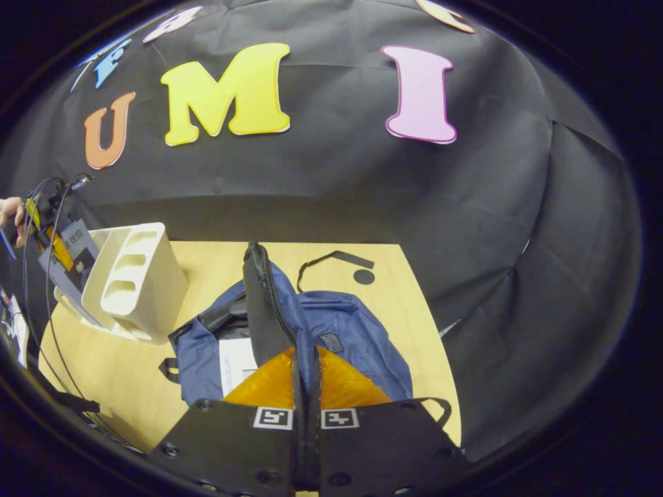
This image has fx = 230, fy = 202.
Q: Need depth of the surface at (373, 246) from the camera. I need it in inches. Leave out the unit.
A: 28.8
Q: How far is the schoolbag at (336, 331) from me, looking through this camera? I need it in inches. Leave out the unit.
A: 15.6
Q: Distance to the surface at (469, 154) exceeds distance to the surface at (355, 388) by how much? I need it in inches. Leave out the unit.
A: 15.2
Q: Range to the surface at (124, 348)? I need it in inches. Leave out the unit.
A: 12.2
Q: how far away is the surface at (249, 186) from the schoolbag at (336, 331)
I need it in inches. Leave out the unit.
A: 18.0
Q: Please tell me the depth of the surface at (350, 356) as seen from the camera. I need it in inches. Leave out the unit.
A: 13.8
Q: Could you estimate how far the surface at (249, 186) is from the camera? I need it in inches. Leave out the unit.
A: 21.9
